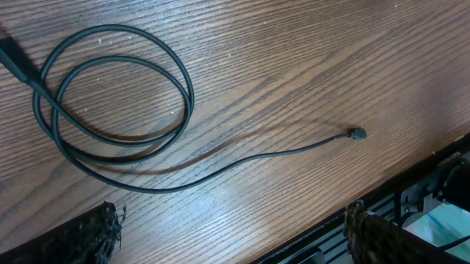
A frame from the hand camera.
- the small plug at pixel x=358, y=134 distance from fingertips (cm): 23.5
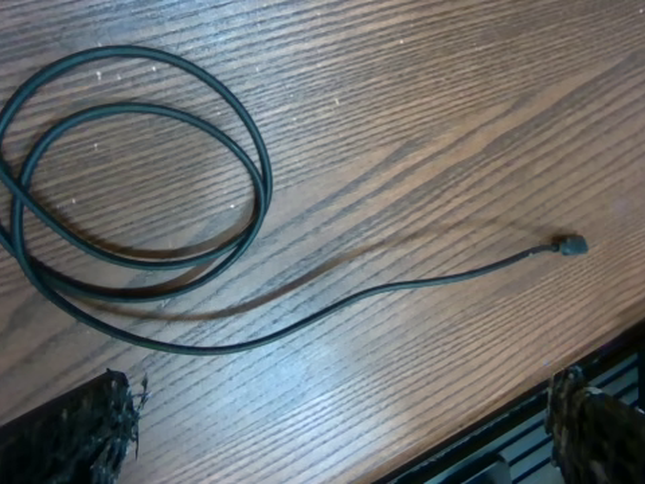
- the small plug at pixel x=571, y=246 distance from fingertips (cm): 23.5
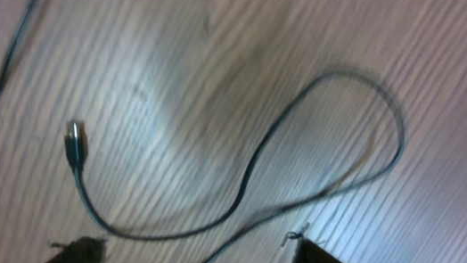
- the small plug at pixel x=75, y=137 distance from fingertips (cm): 20.6
